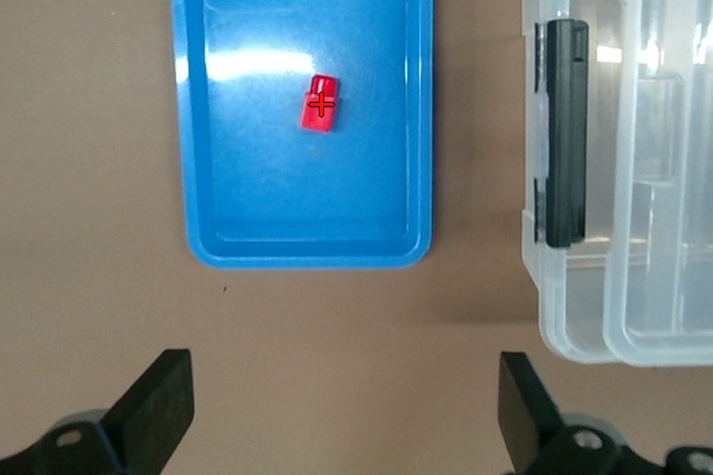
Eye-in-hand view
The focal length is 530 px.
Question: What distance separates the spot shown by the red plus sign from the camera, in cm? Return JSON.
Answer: {"answer_cm": 54.7}

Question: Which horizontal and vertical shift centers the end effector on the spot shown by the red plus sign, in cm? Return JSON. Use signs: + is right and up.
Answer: {"right_cm": -4.9, "up_cm": 11.0}

